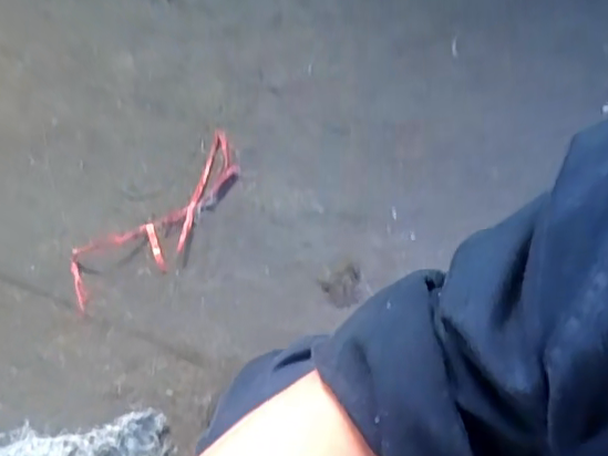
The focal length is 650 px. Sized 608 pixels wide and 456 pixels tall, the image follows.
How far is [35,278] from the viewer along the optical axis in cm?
94.3

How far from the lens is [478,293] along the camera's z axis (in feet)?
0.817

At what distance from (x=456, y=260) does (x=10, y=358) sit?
2.637ft

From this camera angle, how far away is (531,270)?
0.240 m

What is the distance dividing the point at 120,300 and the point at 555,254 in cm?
77.4

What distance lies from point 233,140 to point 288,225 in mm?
199

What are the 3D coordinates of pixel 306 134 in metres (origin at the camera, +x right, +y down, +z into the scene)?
(0.003, -0.150, 1.042)

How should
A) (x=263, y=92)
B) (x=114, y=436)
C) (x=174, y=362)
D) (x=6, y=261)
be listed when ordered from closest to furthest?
(x=114, y=436) < (x=174, y=362) < (x=6, y=261) < (x=263, y=92)

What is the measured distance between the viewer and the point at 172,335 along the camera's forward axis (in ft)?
2.904

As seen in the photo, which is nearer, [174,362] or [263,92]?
[174,362]

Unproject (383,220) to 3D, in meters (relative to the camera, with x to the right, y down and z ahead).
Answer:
(0.116, -0.011, 0.948)

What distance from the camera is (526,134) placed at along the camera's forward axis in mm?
916

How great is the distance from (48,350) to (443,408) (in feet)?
2.518

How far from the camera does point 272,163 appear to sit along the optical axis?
1029 mm

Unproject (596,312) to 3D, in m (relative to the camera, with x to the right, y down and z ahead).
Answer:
(0.093, 0.027, 0.209)

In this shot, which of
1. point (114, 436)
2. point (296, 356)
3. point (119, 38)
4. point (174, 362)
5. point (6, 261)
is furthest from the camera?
point (119, 38)

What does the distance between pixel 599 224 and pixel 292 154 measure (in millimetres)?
842

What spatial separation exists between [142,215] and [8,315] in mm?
242

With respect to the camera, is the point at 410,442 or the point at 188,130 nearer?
the point at 410,442

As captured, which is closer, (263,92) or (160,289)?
(160,289)

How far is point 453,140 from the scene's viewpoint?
3.141ft

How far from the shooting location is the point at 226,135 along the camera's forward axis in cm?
107.8

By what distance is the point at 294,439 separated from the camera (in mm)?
281
